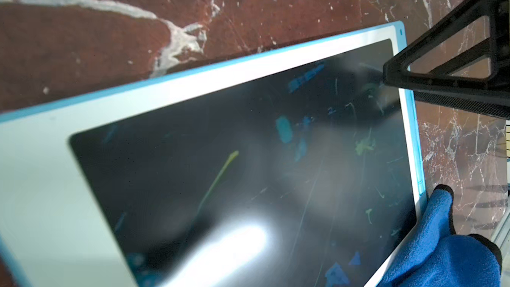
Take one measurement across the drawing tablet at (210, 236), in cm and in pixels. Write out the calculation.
Actual span: about 30.3 cm
Edges: (17, 282), (424, 186)
Span in pixels = sqrt((424 - 17)^2 + (282 - 186)^2) = 418 px
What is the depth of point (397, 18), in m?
0.225
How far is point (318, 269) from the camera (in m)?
0.177
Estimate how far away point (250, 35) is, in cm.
13.9
